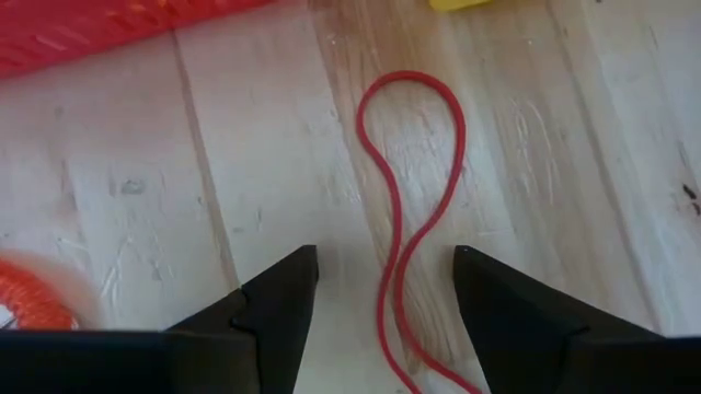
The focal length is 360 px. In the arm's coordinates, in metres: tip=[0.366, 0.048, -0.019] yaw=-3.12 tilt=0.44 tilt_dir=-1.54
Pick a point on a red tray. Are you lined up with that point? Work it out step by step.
Red tray: pixel (55, 31)
Spot straight below the gripper: (385, 258)
Gap right in the picture ~ -0.091 m
Gap up in the picture ~ 0.061 m
Picture right, in the arm's axes = (cos(yaw), sin(yaw)) = (cos(-3.12), sin(-3.12)) = (-1.000, -0.022)
Picture up, in the arm's axes = (-sin(yaw), cos(yaw)) = (0.022, -1.000)
Move = gap right * picture right + gap up * picture up = -0.091 * (-1.000, -0.022) + 0.061 * (0.022, -1.000) = (0.092, -0.059) m
New position = tip + move = (0.366, 0.048) + (0.092, -0.059) = (0.458, -0.011) m
Distance to move = sqrt(0.092**2 + (-0.059)**2) = 0.109 m
Lined up (within 0.02 m)? 0.109 >= 0.02, so no
